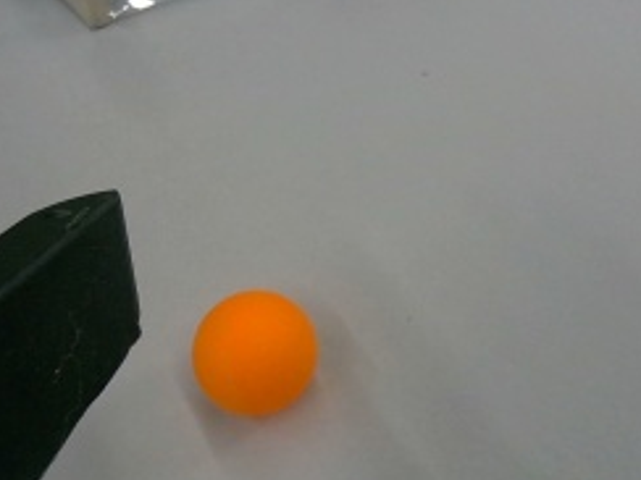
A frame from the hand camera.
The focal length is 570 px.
A gripper closing on the ping-pong ball at (256, 350) needs an opening of about 0.038 meters.
